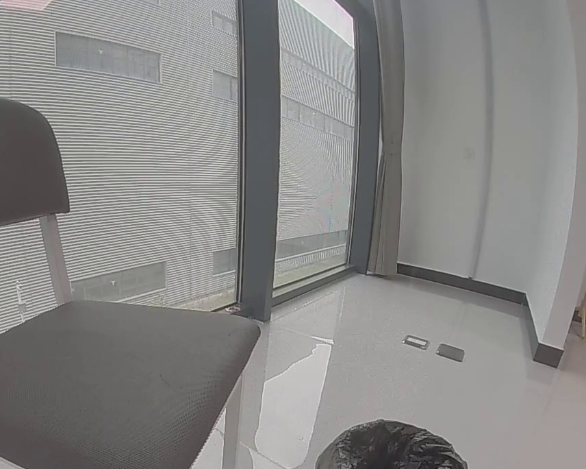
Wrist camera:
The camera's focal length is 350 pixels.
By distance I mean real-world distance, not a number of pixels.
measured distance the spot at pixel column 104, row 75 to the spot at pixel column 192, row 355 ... 1.1 m.
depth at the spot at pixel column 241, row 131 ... 1.7 m.
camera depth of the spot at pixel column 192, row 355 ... 0.4 m.
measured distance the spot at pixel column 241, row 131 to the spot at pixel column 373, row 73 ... 1.6 m.
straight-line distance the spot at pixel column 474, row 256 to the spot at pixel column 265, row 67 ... 2.2 m.
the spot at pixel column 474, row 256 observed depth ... 2.9 m.
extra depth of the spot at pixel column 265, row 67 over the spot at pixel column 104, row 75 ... 0.5 m.
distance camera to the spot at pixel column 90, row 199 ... 1.0 m.
